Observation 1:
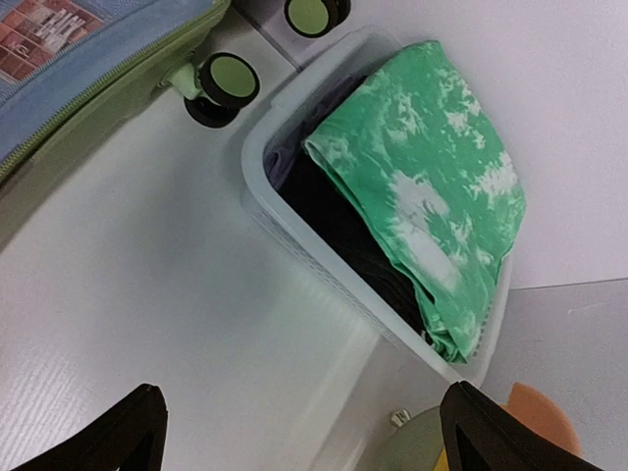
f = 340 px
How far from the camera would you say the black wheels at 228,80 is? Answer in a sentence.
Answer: In camera coordinates, the black wheels at 228,80 have a depth of 25.8 cm.
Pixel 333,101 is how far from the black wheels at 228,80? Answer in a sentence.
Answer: The 3D distance between the black wheels at 228,80 and pixel 333,101 comes to 9.1 cm.
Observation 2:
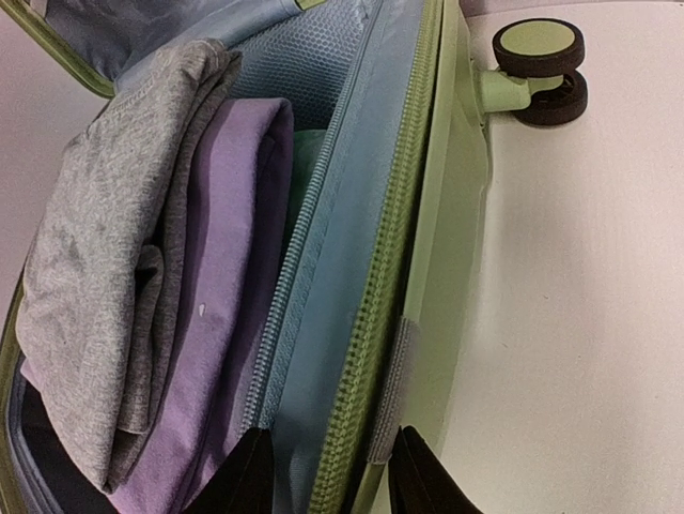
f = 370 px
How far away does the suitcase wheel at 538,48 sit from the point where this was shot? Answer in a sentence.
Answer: Looking through the camera, the suitcase wheel at 538,48 is about 15.7 cm away.
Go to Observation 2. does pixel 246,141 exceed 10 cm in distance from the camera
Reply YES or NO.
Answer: YES
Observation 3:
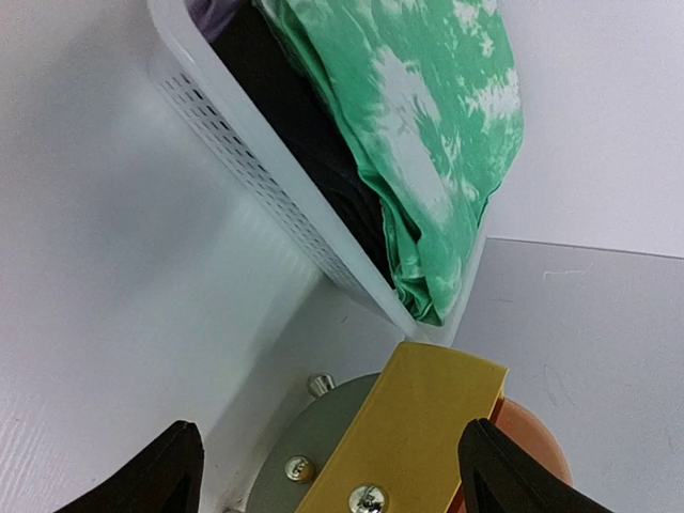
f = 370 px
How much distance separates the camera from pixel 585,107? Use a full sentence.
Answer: The distance from the camera to pixel 585,107 comes out to 28.7 cm.
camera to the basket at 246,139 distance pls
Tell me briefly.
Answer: The camera depth at the basket at 246,139 is 13.3 cm.
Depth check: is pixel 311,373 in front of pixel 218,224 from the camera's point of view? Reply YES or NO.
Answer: NO
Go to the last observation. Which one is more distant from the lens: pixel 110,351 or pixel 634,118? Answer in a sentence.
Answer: Comparing how far pixel 110,351 and pixel 634,118 are from the camera, the farther is pixel 634,118.
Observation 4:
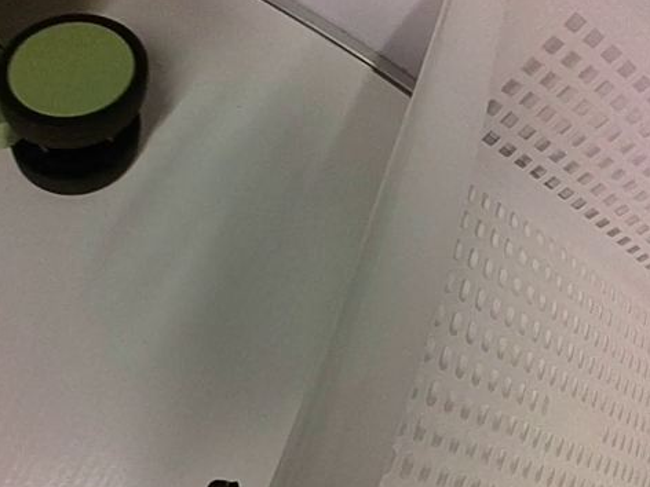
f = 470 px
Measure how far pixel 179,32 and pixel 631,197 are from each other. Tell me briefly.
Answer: As the crow flies, pixel 179,32 to pixel 631,197 is 25.6 cm.
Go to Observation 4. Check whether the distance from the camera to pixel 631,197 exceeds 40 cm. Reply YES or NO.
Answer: NO
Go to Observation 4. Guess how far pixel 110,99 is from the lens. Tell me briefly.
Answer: The range from the camera to pixel 110,99 is 14.0 cm.
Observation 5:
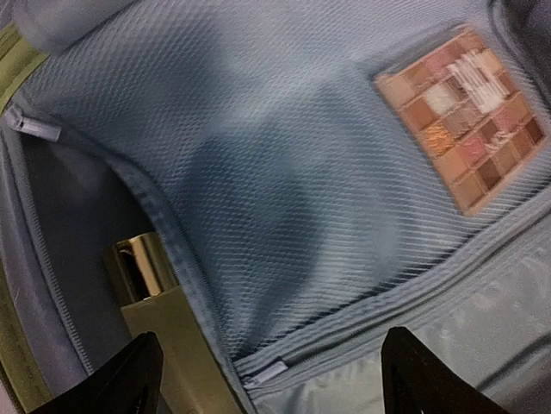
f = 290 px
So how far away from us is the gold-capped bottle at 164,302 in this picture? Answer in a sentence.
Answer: The gold-capped bottle at 164,302 is at a depth of 17.2 cm.
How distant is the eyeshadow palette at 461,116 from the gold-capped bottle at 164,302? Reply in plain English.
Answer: Straight-line distance, the gold-capped bottle at 164,302 to the eyeshadow palette at 461,116: 22.5 cm.
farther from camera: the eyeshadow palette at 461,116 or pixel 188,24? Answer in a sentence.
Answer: Out of the eyeshadow palette at 461,116 and pixel 188,24, the one further from the camera is the eyeshadow palette at 461,116.
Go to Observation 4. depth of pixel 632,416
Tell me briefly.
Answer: The image puts pixel 632,416 at a depth of 24.1 cm.
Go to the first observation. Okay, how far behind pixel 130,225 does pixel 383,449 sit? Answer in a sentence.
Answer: The front-to-back separation from pixel 130,225 back to pixel 383,449 is 8.4 cm.
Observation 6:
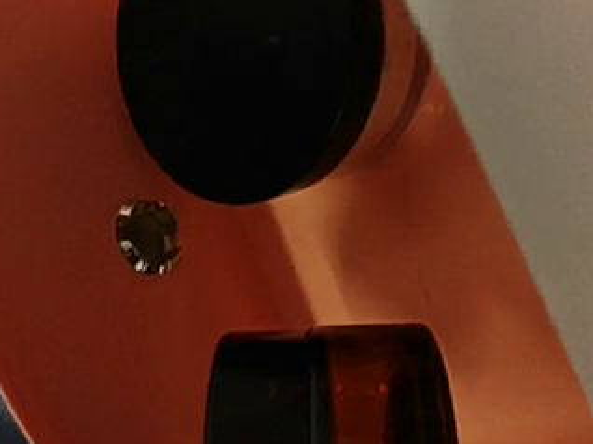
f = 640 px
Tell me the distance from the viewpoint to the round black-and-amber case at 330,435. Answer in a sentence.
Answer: Seen from the camera, the round black-and-amber case at 330,435 lies at a depth of 7.4 cm.
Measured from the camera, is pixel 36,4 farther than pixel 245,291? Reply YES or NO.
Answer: NO
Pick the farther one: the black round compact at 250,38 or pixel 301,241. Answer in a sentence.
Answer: Of the black round compact at 250,38 and pixel 301,241, the one with the larger depth is pixel 301,241.
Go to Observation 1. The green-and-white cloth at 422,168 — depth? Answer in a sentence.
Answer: The green-and-white cloth at 422,168 lies at roughly 28.8 cm from the camera.
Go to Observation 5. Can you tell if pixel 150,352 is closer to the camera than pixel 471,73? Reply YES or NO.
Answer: YES
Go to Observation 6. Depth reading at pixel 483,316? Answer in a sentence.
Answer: The estimated depth of pixel 483,316 from the camera is 12.3 cm.
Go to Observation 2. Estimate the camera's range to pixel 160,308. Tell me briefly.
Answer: Pixel 160,308 appears at a camera distance of 14.2 cm.
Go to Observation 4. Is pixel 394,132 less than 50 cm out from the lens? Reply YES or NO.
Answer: YES
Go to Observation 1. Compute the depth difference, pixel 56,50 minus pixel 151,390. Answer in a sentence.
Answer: Pixel 56,50 is farther from the camera than pixel 151,390 by 11.1 cm.
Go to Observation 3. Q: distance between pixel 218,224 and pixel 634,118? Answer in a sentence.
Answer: In the real scene, pixel 218,224 and pixel 634,118 are separated by 39.5 cm, point to point.
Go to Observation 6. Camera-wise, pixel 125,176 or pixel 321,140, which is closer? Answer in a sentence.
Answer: Of pixel 125,176 and pixel 321,140, the camera is closer to pixel 321,140.
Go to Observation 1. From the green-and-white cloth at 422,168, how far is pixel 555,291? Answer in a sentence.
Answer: The distance from the green-and-white cloth at 422,168 to pixel 555,291 is 38.9 cm.
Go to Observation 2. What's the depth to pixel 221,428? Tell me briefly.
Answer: The z-distance from the camera to pixel 221,428 is 13.9 cm.
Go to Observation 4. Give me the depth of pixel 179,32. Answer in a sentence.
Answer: By my estimate, pixel 179,32 is 21.0 cm from the camera.
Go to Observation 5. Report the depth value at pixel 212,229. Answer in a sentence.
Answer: The estimated depth of pixel 212,229 from the camera is 18.6 cm.
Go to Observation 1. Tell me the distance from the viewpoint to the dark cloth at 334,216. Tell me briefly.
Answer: The depth of the dark cloth at 334,216 is 25.5 cm.
